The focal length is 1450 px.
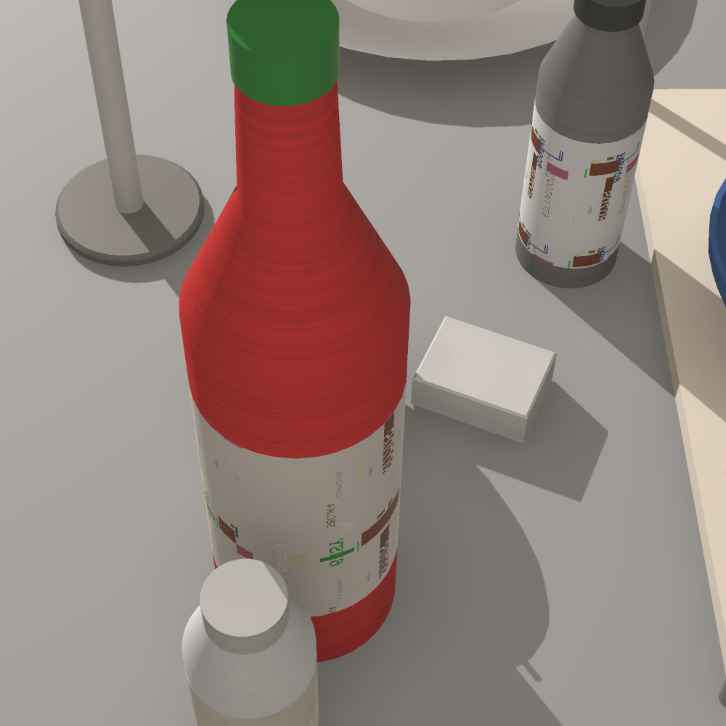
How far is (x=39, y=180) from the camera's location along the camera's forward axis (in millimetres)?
770

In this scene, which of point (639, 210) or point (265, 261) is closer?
point (265, 261)

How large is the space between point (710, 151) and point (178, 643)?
15.20 inches

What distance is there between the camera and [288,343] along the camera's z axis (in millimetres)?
445

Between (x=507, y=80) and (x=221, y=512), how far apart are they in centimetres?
38.5

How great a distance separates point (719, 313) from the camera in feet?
2.305

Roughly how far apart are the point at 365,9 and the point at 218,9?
87 mm

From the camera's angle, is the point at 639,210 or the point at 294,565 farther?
the point at 639,210

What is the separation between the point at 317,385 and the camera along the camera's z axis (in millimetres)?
453

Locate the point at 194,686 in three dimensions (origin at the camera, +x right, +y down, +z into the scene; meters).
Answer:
(-0.060, 0.115, 0.515)

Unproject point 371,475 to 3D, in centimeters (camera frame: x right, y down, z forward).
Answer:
(0.3, 3.9, 50.7)

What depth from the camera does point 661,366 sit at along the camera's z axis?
2.287 feet

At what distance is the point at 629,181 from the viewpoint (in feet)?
2.241

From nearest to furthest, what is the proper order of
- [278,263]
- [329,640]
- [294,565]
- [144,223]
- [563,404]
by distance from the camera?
[278,263]
[294,565]
[329,640]
[563,404]
[144,223]

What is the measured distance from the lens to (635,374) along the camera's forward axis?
0.694 m

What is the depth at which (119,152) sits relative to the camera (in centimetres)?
71.1

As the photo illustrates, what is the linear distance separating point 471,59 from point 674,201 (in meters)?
0.140
